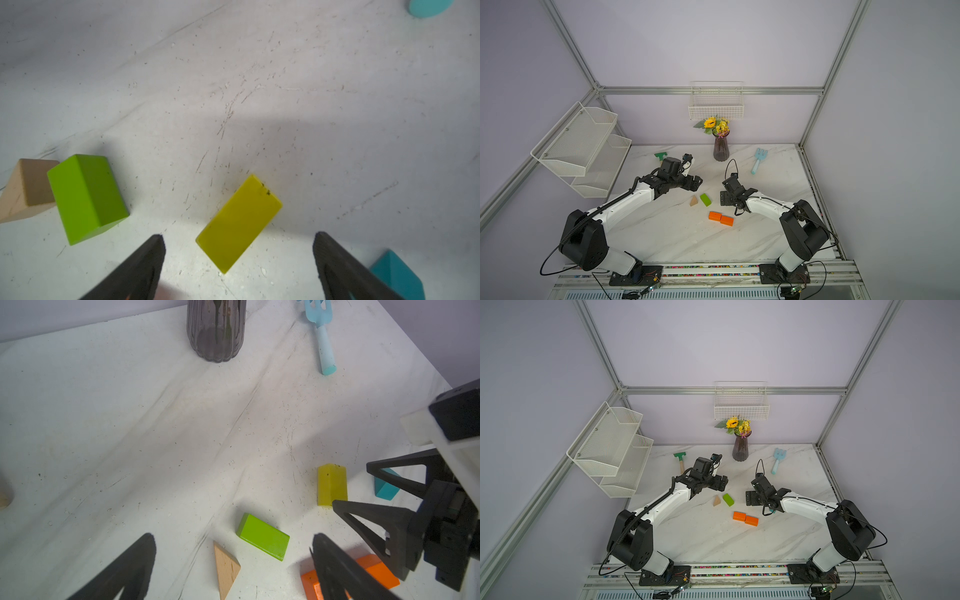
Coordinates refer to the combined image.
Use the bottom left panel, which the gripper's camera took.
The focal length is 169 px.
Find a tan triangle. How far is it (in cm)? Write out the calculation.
Position in the image: (226, 567)
Edges: (217, 570), (240, 567)
Size in pixels = sqrt((240 - 217)**2 + (570 - 567)**2) = 23 px
True size ~ 2.8 cm
Depth = focal length * true size / size in pixels = 169 * 2.8 / 23 = 20.6 cm
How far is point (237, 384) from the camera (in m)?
0.310
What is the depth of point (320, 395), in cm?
33.5
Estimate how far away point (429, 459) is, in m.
0.193
